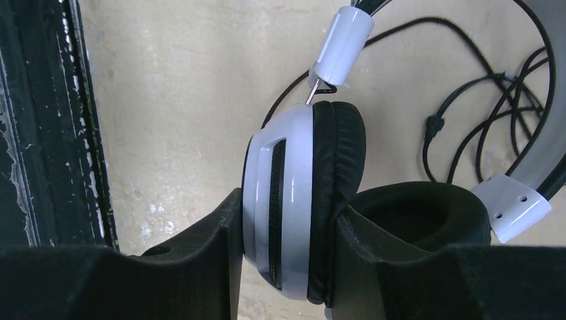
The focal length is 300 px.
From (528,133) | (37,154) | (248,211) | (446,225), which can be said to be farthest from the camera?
(528,133)

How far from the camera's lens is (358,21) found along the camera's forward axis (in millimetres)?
126

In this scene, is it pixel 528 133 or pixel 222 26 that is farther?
pixel 528 133

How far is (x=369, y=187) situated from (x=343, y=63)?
200 millimetres

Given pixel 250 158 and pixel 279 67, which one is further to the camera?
pixel 279 67

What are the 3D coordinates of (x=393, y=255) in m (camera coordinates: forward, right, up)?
(0.068, 0.026, -0.022)

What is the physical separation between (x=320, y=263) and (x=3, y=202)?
12.59 inches

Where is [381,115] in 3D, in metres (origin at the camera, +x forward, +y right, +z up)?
(0.297, 0.099, 0.045)

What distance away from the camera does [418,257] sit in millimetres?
66

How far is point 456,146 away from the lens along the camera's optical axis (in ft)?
1.00

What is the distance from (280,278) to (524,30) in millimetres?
354

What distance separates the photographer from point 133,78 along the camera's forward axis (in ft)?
0.92

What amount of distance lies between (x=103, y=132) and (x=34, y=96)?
0.07m

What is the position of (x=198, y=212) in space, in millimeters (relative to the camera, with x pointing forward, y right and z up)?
(299, -85, -53)

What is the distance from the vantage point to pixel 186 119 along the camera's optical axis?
0.29 meters

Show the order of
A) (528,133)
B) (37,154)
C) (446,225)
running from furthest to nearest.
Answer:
(528,133)
(37,154)
(446,225)

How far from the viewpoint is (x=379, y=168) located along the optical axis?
30.4 cm

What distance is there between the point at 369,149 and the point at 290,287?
8.27 inches

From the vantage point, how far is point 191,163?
0.29m

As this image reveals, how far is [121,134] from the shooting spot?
11.27 inches

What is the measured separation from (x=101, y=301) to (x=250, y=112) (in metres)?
0.26

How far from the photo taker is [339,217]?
0.353ft

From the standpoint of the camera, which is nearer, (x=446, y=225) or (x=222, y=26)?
(x=446, y=225)
